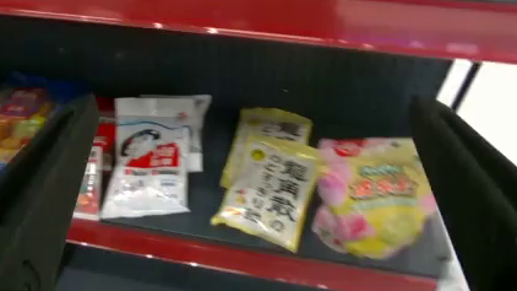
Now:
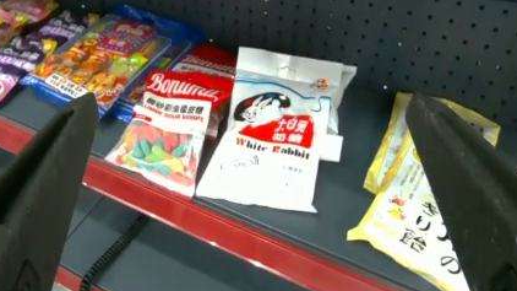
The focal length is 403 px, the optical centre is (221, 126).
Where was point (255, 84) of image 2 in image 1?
[132, 125]
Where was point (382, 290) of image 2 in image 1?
[238, 253]
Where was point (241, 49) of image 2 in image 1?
[118, 100]
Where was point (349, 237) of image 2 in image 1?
[212, 223]
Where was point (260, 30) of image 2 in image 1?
[132, 77]
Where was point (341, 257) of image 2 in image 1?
[208, 238]
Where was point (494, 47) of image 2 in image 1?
[290, 71]
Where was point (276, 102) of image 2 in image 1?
[150, 136]
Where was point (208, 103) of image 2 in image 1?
[99, 147]
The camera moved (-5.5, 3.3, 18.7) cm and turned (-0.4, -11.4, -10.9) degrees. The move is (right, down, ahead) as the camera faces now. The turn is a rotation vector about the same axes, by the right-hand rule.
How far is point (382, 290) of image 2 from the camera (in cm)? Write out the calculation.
Same point in image 1: (238, 253)
Lens distortion: small
With the camera's turn undone = (238, 253) rotated by (0.4, 11.4, 10.9) degrees = (294, 261)
Shift in x = 294 - 382 = -88 px
Pixels from centre = 294 - 221 = 73 px
Depth = (focal length × move right - pixels from centre × move ahead) / shift = (403 × (-5.5) - 73 × 18.7) / (-88) = (-2216.5 - 1365.1) / (-88) = -3581.6 / (-88) = 40.7 cm
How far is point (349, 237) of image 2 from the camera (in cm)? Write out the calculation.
Same point in image 1: (212, 223)
Lens distortion: small
With the camera's turn undone = (212, 223) rotated by (0.4, 11.4, 10.9) degrees = (274, 225)
Shift in x = 274 - 349 = -75 px
Pixels from centre = 274 - 221 = 53 px
Depth = (focal length × move right - pixels from centre × move ahead) / shift = (403 × (-5.5) - 53 × 18.7) / (-75) = (-2216.5 - 991.1) / (-75) = -3207.6 / (-75) = 42.8 cm
